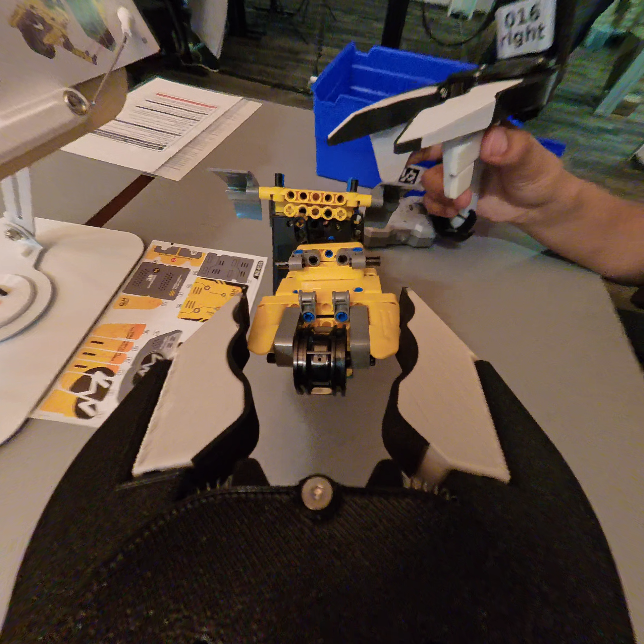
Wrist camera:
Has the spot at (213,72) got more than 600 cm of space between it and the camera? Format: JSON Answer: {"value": false}
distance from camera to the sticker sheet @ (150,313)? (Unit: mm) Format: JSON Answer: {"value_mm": 249}
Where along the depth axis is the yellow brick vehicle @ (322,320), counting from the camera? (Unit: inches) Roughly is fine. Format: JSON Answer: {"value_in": 5}
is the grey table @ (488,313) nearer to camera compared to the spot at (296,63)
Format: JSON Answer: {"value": true}
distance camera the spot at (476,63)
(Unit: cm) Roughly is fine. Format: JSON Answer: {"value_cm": 267}
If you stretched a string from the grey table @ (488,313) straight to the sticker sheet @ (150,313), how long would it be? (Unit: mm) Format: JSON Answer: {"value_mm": 336}
